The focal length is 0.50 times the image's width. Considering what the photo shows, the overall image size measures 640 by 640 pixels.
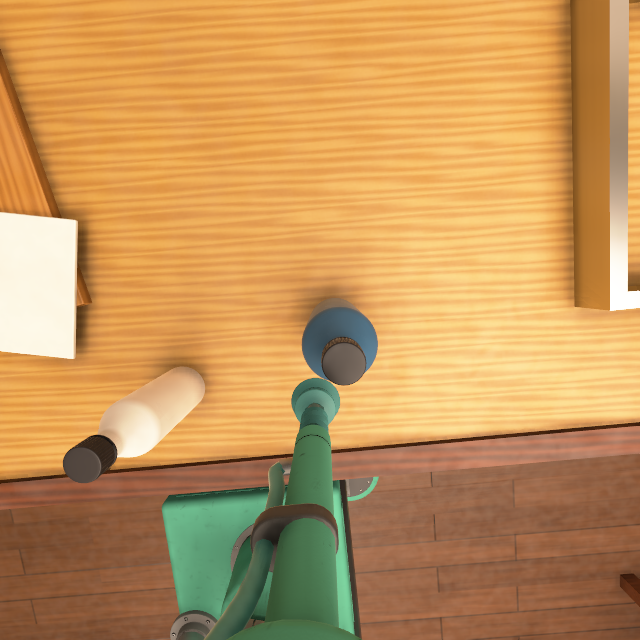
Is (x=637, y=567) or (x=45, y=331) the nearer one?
(x=45, y=331)

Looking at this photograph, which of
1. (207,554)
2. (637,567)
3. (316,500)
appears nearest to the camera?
(316,500)

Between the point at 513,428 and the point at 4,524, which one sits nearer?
the point at 513,428

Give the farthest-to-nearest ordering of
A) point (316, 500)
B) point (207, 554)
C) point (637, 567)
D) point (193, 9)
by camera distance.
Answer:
point (637, 567) > point (207, 554) > point (193, 9) > point (316, 500)

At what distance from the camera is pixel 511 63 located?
0.41 m

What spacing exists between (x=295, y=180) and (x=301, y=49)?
155 mm

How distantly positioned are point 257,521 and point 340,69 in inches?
19.23

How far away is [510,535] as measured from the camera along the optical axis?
1494 mm

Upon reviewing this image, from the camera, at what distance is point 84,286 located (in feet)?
1.47

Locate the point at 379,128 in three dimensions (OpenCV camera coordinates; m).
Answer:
(0.075, -0.242, 0.423)

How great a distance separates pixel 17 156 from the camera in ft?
1.37

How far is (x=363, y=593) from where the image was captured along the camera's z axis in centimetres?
154.0

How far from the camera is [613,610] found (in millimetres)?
1531

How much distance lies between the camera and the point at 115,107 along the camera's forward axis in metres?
0.42

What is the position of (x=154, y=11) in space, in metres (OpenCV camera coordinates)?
(-0.203, -0.379, 0.411)

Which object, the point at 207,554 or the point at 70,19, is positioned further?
the point at 207,554

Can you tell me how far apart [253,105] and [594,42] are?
1.301 ft

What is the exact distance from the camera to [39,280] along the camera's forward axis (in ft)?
1.41

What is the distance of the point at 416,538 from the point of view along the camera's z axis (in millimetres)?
1503

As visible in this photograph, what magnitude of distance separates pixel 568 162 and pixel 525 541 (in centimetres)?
171.2

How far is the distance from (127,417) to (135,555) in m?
1.70

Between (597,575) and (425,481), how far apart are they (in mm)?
907

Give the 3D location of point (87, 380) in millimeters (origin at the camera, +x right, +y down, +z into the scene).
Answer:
(-326, 85, 469)
